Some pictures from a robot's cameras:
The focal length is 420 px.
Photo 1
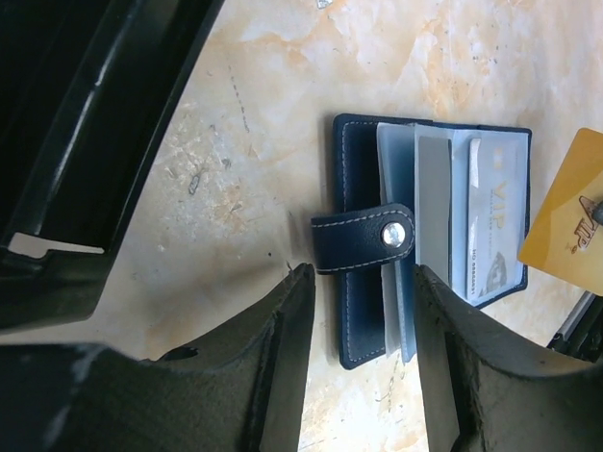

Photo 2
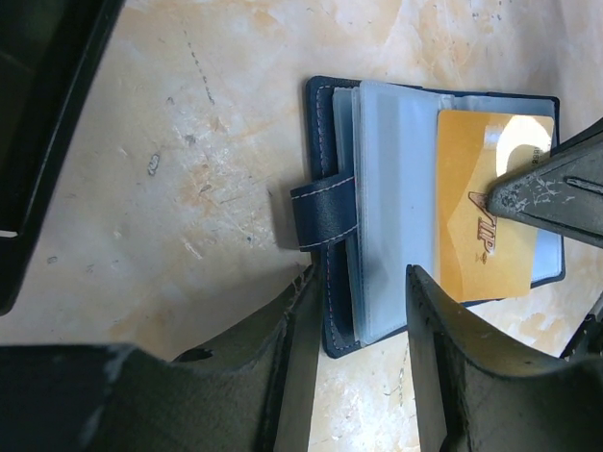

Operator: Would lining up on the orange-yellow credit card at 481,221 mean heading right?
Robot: yes
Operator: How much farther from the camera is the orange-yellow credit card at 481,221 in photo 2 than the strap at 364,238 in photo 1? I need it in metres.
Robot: 0.042
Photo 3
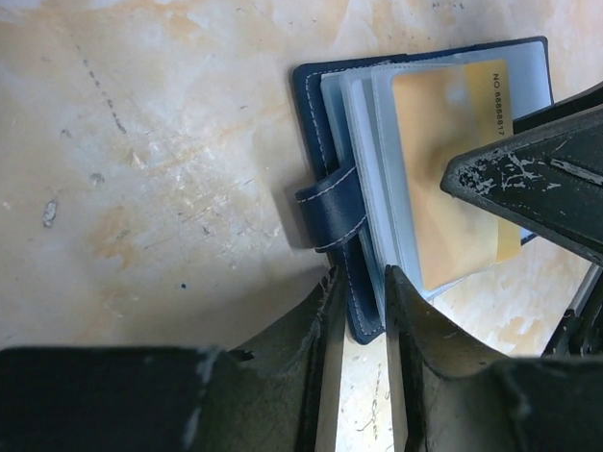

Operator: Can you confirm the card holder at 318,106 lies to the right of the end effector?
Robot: no
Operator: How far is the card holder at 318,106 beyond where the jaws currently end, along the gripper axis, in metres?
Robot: 0.037
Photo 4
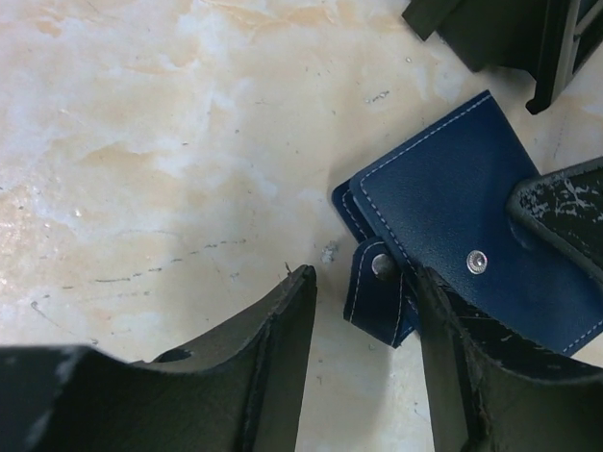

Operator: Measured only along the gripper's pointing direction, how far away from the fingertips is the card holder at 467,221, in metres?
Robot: 0.016
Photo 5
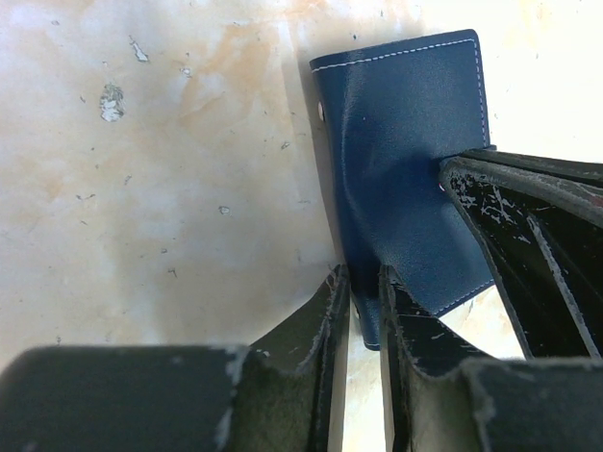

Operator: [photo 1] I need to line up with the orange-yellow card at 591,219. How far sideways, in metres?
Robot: 0.129 right
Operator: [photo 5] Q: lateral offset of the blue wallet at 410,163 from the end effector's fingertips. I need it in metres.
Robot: 0.017 right
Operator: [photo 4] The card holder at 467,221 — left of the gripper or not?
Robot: no
